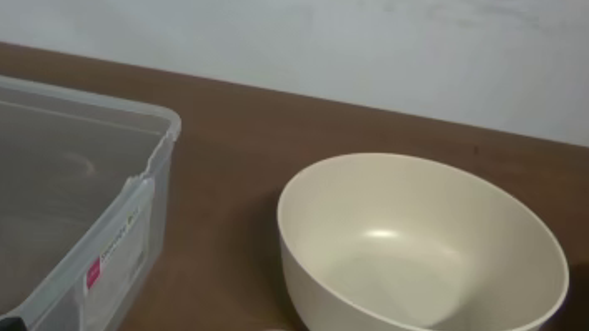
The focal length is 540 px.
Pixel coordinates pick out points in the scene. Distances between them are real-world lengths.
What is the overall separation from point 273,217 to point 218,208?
0.142 feet

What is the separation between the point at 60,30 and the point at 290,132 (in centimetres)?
32.1

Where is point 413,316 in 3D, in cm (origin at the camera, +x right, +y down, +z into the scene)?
(7.5, 9.5, 34.3)

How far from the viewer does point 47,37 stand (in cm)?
65.3

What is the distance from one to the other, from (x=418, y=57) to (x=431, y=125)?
0.259 ft

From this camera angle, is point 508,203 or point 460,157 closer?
point 508,203

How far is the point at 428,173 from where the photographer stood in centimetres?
38.6

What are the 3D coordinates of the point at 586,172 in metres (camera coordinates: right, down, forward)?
(0.308, 0.007, 0.567)

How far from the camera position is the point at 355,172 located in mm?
378

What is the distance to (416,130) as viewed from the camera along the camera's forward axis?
1.962 ft

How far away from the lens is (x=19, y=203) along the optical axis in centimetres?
38.1

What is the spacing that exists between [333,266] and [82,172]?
0.180 meters

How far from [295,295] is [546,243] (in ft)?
0.514

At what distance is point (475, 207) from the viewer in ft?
1.236

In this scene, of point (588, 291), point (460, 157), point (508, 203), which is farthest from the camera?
point (460, 157)

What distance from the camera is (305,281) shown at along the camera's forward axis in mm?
277

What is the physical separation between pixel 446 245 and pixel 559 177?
9.17 inches

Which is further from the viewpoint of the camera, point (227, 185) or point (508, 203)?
point (227, 185)

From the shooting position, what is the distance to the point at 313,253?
364mm

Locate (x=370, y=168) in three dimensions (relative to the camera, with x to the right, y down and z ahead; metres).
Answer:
(0.053, 0.002, 0.382)

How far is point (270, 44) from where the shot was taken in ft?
2.021

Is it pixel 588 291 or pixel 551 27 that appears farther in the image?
pixel 551 27

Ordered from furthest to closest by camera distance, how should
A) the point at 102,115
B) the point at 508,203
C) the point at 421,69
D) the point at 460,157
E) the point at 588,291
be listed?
the point at 421,69 > the point at 460,157 > the point at 588,291 > the point at 508,203 > the point at 102,115
